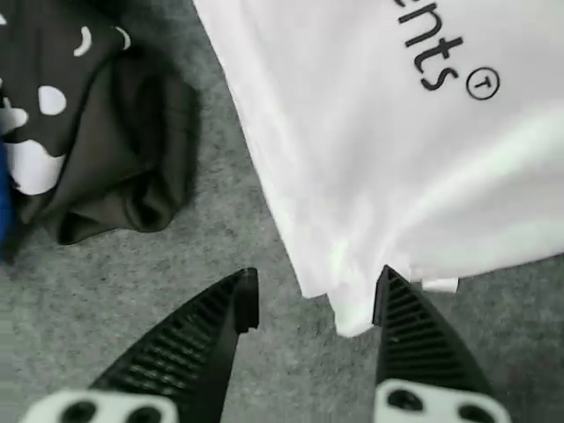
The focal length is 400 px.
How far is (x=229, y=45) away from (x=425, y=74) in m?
0.074

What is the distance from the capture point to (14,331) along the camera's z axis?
0.695ft

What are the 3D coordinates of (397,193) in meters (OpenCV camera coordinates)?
(0.046, -0.005, 0.147)

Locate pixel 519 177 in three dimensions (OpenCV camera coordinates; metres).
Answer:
(0.085, -0.010, 0.139)

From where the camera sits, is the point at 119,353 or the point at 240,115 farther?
the point at 119,353

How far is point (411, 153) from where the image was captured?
0.483 feet

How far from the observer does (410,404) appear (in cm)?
7.5

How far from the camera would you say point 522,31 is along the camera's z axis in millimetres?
138

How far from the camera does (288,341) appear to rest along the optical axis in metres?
0.184

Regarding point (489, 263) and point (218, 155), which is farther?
point (218, 155)

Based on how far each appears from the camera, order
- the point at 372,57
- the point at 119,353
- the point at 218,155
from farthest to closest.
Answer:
the point at 119,353, the point at 218,155, the point at 372,57

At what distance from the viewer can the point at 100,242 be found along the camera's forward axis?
0.190m

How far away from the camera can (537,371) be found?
16.7cm

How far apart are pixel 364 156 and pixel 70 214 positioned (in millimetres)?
129

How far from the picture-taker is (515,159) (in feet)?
0.454

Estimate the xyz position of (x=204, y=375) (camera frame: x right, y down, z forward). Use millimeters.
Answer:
(-14, 35, 84)

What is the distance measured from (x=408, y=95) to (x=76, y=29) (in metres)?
0.118

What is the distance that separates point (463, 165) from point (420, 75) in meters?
0.036

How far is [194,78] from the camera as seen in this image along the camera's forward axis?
0.540 ft

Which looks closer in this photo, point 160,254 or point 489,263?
point 489,263

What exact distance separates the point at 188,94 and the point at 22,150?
64 millimetres

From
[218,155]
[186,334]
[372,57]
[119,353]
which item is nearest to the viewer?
[186,334]

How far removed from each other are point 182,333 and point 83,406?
0.028 m
